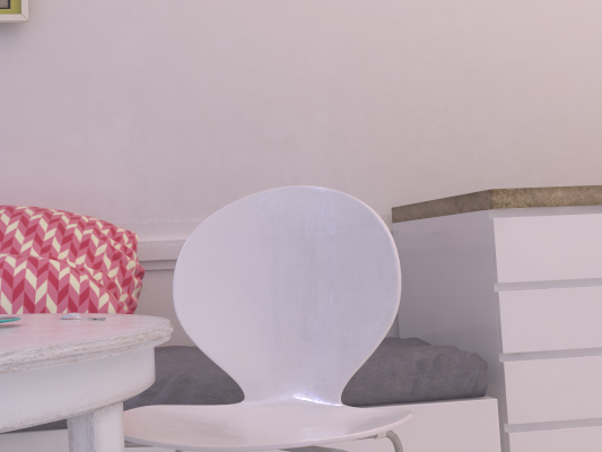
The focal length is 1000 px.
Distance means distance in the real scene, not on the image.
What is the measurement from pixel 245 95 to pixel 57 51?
0.56m

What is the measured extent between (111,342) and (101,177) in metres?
1.77

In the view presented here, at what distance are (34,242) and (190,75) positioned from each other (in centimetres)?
74

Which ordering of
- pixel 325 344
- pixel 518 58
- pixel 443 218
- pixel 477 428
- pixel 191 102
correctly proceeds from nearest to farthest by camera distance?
pixel 325 344
pixel 477 428
pixel 443 218
pixel 191 102
pixel 518 58

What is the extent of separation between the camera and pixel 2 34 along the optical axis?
2.72 m

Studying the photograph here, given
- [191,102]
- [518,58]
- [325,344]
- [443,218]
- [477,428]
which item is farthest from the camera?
[518,58]

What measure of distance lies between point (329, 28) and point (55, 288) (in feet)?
3.94

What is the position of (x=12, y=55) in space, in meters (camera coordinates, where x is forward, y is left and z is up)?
(2.73, 0.81, 0.48)

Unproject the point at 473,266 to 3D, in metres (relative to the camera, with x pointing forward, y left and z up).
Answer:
(2.42, -0.40, -0.09)

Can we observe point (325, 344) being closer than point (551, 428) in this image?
Yes

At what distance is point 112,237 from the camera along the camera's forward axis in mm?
2558

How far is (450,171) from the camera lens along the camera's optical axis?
3044 millimetres

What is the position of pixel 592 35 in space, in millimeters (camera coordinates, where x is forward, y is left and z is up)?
(3183, -895, 590)

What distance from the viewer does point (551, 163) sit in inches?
123

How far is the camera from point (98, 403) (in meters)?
1.08

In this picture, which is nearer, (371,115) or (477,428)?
(477,428)

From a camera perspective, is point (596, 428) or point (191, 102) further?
point (191, 102)

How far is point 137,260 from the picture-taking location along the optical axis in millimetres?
2564

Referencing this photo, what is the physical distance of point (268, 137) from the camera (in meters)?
2.91

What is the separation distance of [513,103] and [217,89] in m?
0.91

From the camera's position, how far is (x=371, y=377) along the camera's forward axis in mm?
2171

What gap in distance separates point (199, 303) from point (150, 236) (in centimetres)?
95

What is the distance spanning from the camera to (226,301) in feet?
6.21
